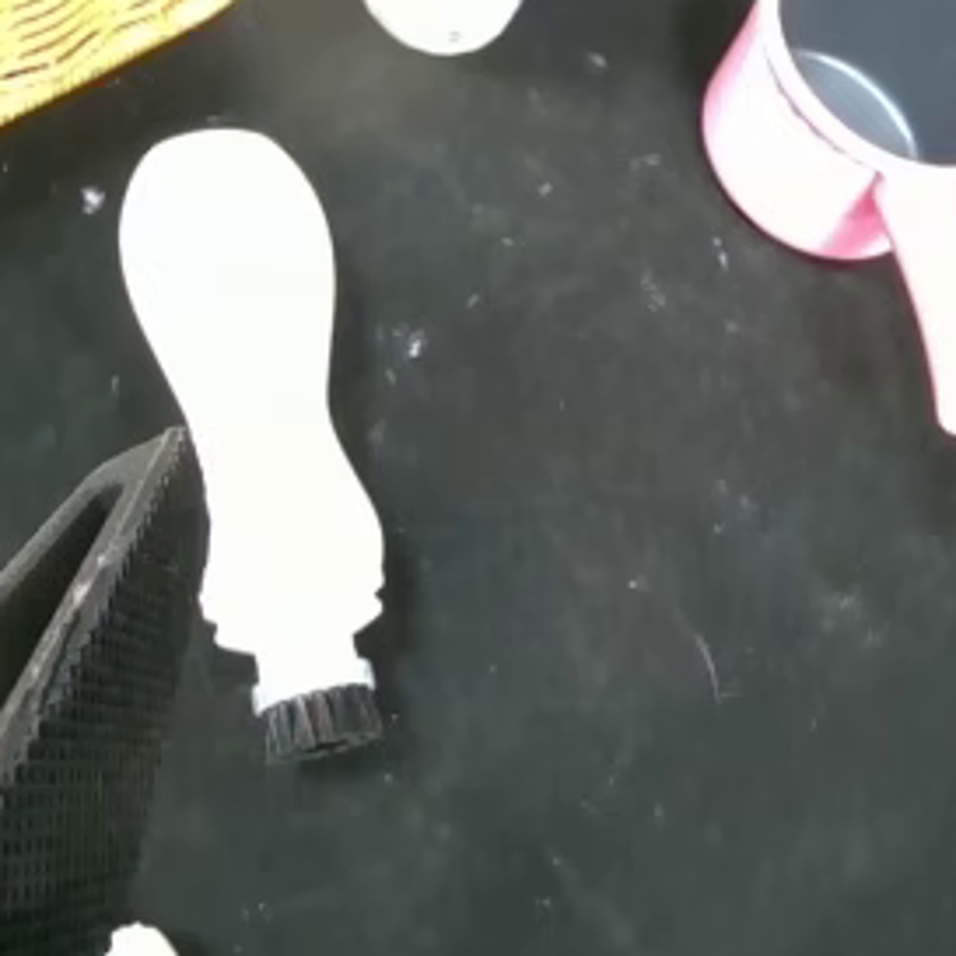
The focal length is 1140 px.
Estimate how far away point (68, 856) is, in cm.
8.3
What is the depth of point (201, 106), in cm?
30.9
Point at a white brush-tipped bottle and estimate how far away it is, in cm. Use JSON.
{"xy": [222, 225], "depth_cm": 26.4}
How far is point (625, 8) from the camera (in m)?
0.360
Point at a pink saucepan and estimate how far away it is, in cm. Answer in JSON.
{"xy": [877, 92], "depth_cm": 35.8}
